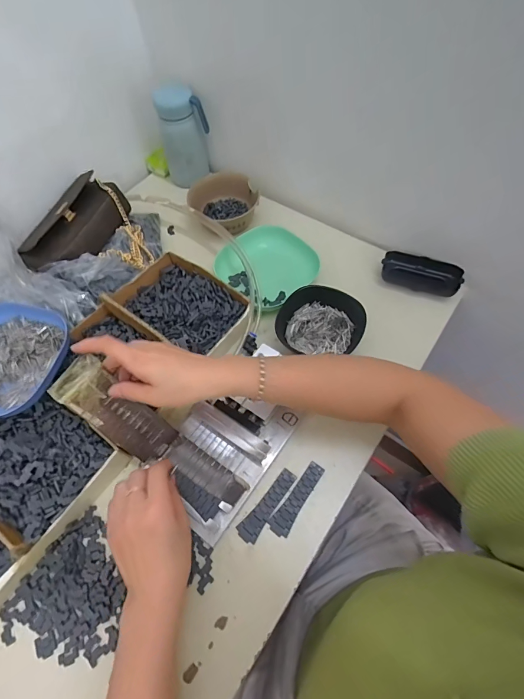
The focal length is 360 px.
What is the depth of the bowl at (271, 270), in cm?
54.1
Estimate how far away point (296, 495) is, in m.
0.400
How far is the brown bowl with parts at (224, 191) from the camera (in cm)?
58.7
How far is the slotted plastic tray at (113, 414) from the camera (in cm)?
38.9
